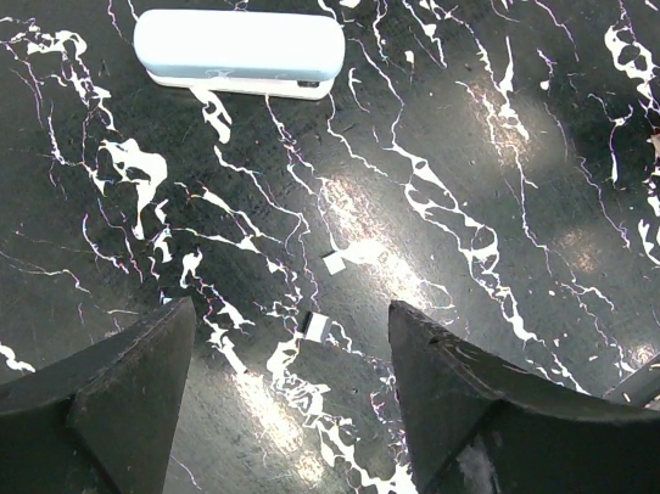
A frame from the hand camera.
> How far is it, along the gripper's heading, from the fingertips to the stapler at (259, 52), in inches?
5.5 in.
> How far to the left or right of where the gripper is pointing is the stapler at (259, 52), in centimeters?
Best guess: 1.6 cm left.
